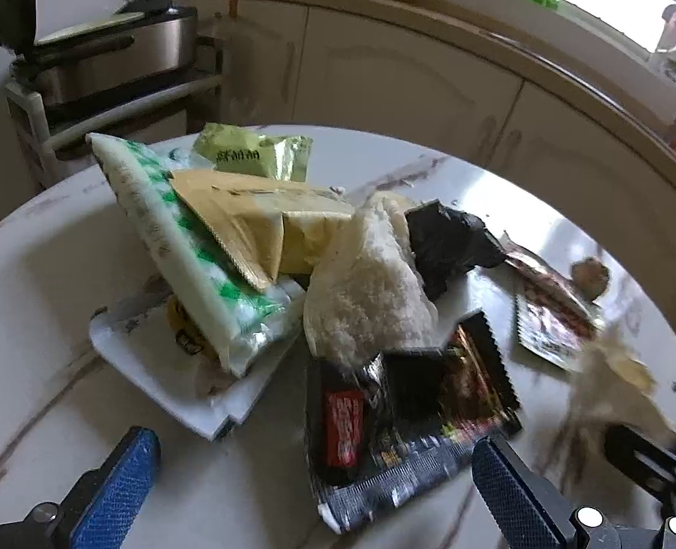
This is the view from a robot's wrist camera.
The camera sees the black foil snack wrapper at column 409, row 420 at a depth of 0.140 metres.
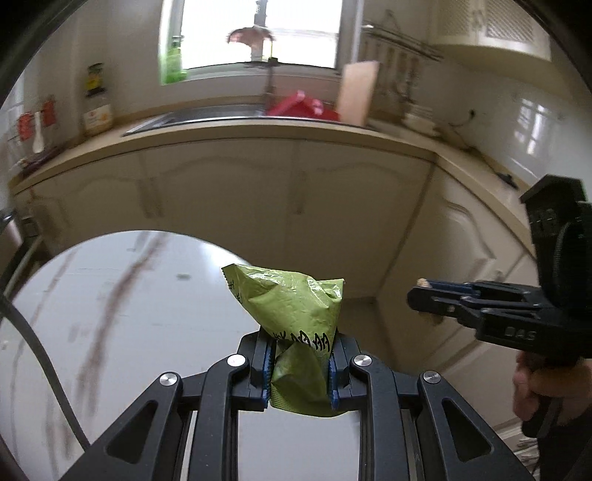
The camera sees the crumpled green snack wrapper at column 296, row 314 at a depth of 0.096 metres.
